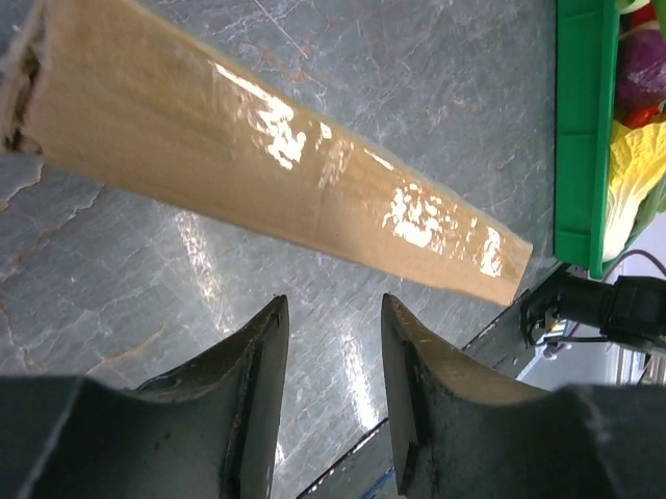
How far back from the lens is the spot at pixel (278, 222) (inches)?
roughly 4.1 in

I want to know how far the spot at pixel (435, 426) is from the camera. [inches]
roughly 2.8 in

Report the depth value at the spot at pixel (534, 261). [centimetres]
roughly 52.0 cm

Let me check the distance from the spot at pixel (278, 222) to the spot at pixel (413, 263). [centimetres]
roughly 5.8 cm

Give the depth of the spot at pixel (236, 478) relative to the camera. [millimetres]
roughly 68 mm

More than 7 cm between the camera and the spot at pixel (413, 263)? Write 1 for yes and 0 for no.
1

